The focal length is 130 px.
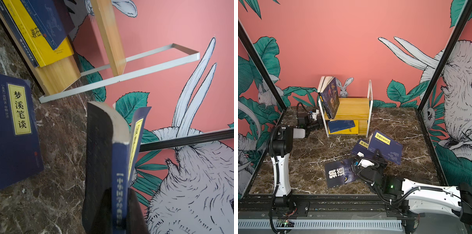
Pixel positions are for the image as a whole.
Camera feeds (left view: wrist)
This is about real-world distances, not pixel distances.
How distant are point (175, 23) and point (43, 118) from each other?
0.556 metres

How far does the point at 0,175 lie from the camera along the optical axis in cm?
20.5

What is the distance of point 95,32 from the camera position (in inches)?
21.40

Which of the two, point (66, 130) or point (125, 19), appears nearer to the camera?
point (66, 130)

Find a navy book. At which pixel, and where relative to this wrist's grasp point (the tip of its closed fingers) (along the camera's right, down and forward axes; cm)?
(120, 162), offset (0.2, -3.4, -3.4)

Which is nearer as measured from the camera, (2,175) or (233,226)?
(2,175)

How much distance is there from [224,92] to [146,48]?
401 mm

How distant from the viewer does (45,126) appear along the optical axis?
329 millimetres

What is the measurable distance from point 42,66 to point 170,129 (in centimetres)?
64.9

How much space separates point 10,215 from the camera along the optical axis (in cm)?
21.7

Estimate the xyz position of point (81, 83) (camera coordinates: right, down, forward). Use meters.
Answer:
(-0.148, -0.129, 0.559)

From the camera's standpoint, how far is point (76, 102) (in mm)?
491

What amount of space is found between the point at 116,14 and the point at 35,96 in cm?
42.1

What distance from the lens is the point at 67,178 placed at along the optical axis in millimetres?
361

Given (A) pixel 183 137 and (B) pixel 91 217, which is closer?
(B) pixel 91 217

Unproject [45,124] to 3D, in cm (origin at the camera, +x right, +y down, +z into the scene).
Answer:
(-18.0, 1.8, 33.0)

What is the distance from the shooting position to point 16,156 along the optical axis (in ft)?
0.767

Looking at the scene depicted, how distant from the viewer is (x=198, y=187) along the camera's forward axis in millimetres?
516
